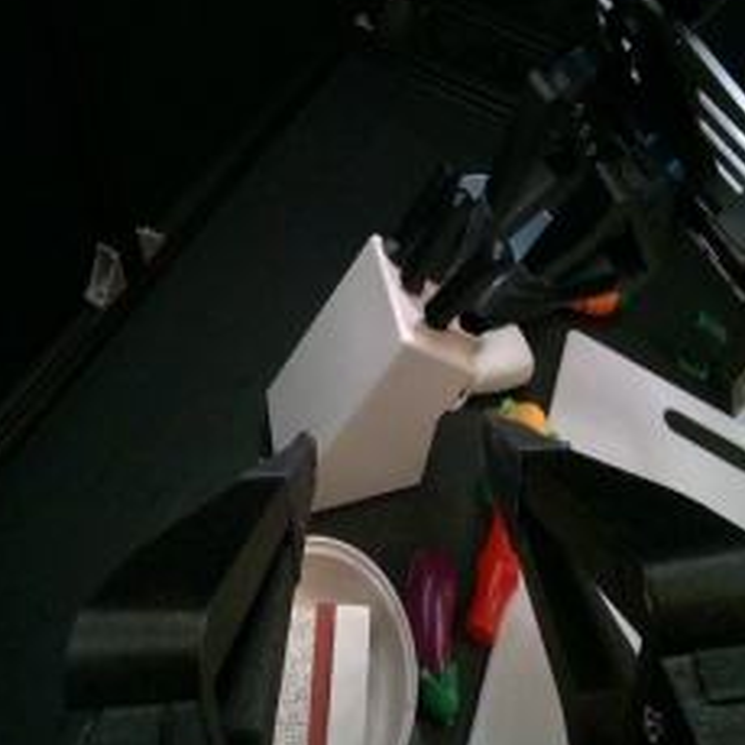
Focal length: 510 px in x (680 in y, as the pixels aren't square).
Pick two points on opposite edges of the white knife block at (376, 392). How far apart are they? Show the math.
True size: about 10.0 cm
Edge pixels: (303, 344), (432, 430)
Size in the image = sqrt((432 - 303)^2 + (430 - 344)^2) = 155 px
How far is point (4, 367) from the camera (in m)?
0.36
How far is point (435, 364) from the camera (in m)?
0.29
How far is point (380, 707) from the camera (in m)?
0.29
